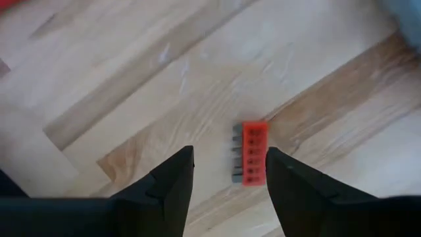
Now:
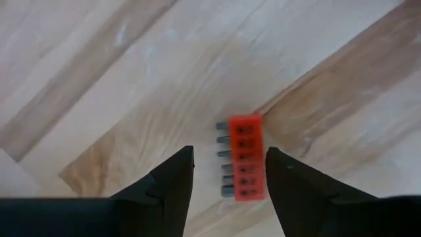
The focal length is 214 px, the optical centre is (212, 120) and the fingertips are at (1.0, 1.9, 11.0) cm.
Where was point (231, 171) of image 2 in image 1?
[241, 163]
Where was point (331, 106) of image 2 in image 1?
[315, 117]
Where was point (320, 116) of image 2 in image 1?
[307, 125]
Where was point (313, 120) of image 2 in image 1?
[302, 127]
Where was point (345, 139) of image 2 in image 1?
[324, 142]
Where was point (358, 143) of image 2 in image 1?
[333, 145]
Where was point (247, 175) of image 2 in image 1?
[253, 166]
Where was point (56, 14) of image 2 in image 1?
[113, 35]
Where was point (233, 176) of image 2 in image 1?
[242, 166]
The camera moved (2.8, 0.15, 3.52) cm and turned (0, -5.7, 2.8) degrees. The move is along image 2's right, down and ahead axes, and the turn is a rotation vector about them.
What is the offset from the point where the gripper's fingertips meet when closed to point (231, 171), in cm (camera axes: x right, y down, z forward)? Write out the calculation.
Match in image 1: (241, 163)
Lens distortion: small
With the camera's turn undone = (241, 163) rotated by (0, 5.7, -2.8) degrees = (265, 162)
Shift in x = 265 − 231 = 34 px
Pixels from centre = 265 − 212 = 53 px
Depth = (focal length × move right − pixels from centre × move ahead) / shift = (214 × 2.8 − 53 × 3.52) / 34 = (599.2 − 186.56) / 34 = 412.64 / 34 = 12.1 cm
Right of the camera = (x − centre x) × depth / focal length = (231 − 212) × 12.1 / 214 = 1.1 cm
Down from the camera = (y − centre y) × depth / focal length = (171 − 120) × 12.1 / 214 = 2.9 cm
Offset = (right, down, depth) − fingertips = (1.1, 2.9, 12.1) − (1.0, 1.9, 11.0) = (0.1, 1.0, 1.1) cm
Is that point where the fingertips would close? maybe
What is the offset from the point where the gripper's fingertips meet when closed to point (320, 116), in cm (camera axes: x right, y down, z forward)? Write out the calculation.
Match in image 1: (307, 125)
Lens distortion: small
With the camera's turn undone = (307, 125) rotated by (0, 5.7, -2.8) degrees = (334, 120)
Shift in x = 334 − 320 = 14 px
Pixels from centre = 334 − 212 = 122 px
Depth = (focal length × move right − pixels from centre × move ahead) / shift = (214 × 2.8 − 122 × 3.52) / 14 = (599.2 − 429.44) / 14 = 169.76 / 14 = 12.1 cm
Right of the camera = (x − centre x) × depth / focal length = (320 − 212) × 12.1 / 214 = 6.1 cm
Down from the camera = (y − centre y) × depth / focal length = (116 − 120) × 12.1 / 214 = -0.2 cm
Offset = (right, down, depth) − fingertips = (6.1, -0.2, 12.1) − (1.0, 1.9, 11.0) = (5.1, -2.1, 1.1) cm
Is that point where the fingertips would close? no
